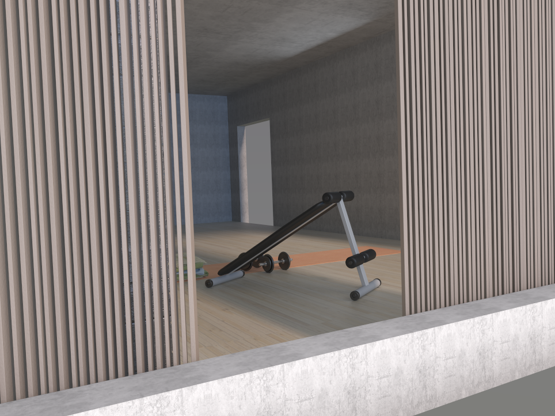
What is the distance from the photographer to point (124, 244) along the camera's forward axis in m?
1.56

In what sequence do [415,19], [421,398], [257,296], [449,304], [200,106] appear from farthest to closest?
[200,106] → [257,296] → [449,304] → [415,19] → [421,398]

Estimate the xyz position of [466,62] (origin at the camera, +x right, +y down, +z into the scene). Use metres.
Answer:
(0.85, -0.65, 2.29)

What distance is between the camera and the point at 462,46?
2296mm

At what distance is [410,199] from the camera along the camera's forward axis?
7.03ft

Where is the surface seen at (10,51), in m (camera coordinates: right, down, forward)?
(-0.73, -0.43, 1.39)

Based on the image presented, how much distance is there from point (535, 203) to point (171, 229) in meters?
1.88

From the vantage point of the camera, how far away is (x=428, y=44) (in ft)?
7.22

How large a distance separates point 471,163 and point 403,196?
1.45ft

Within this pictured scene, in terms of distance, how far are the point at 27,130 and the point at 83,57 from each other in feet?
0.88

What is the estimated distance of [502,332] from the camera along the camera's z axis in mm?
2139

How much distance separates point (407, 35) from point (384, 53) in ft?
16.2

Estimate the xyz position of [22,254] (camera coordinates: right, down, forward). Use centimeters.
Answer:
(-71, 13, 142)

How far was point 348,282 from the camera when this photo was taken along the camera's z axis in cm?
415

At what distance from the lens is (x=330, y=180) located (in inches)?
318

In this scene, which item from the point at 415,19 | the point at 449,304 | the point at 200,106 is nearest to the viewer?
the point at 415,19

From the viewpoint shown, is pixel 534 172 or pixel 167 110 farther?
pixel 534 172

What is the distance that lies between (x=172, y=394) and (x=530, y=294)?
5.82 ft

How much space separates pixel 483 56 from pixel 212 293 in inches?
99.6

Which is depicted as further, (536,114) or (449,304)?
(536,114)

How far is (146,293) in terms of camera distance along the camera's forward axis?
62.9 inches

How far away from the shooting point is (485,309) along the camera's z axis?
217 centimetres

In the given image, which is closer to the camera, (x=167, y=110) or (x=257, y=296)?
(x=167, y=110)
